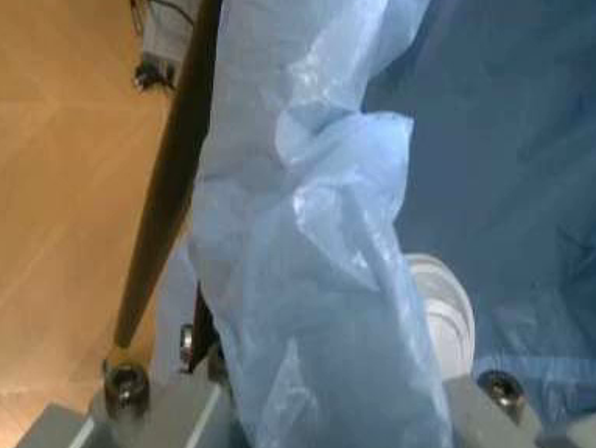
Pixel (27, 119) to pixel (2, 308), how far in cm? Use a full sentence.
The Euclidean distance from pixel (27, 119) to pixel (2, 308) measures 26.9 cm.
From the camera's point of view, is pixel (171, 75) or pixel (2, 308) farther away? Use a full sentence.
Between pixel (2, 308) and pixel (171, 75), the object deeper in the scene is pixel (171, 75).
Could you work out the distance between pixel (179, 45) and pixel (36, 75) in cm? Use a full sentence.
The distance from pixel (179, 45) to pixel (36, 75) is 27.3 cm.
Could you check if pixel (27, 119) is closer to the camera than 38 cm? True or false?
False
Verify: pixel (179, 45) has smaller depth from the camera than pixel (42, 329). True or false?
False
